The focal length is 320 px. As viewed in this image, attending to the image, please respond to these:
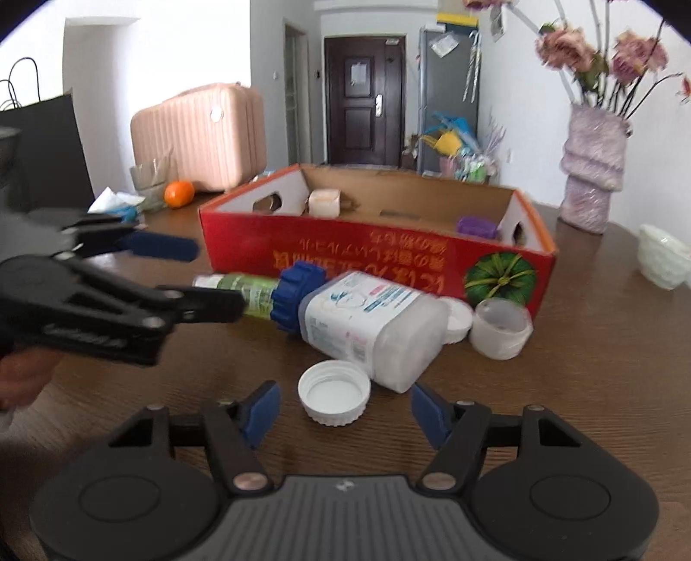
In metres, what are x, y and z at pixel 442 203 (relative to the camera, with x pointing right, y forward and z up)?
(0.135, 0.422, 0.152)

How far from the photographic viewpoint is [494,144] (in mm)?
1860

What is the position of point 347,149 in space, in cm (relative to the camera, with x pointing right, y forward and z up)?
(1.2, 445.9, 248.1)

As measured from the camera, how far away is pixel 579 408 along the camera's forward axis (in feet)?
0.56

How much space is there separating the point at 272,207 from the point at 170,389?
29.5cm

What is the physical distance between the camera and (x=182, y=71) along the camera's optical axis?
211.4 centimetres

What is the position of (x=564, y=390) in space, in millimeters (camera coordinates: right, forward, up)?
(156, 187, -56)

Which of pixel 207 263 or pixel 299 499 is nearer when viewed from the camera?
pixel 299 499

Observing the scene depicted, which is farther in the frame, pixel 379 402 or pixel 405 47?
pixel 405 47

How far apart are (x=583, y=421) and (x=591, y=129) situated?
1.696ft

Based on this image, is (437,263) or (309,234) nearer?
(437,263)

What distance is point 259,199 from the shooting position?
1.228 feet

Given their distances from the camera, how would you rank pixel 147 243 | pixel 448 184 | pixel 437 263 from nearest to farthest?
pixel 147 243 → pixel 437 263 → pixel 448 184

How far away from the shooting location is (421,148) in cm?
276.8

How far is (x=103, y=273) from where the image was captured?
115 mm

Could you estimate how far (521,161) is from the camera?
4.560ft

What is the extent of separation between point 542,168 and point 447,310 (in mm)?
1380

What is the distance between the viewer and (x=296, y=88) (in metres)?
3.32

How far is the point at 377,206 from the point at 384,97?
4.55 metres

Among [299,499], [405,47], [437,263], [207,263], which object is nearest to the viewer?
[299,499]

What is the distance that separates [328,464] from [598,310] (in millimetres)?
308

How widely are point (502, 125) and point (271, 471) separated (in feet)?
7.49

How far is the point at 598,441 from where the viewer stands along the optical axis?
0.15m
